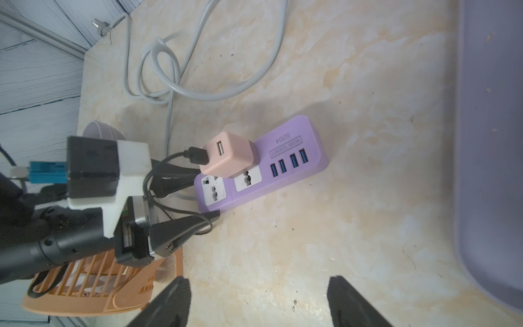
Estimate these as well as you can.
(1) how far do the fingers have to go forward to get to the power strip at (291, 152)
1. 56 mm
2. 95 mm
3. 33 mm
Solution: 2
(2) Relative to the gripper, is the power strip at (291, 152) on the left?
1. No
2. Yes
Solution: 1
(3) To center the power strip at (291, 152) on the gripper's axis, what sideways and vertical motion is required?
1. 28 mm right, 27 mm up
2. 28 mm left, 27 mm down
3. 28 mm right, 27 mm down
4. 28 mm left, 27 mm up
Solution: 1
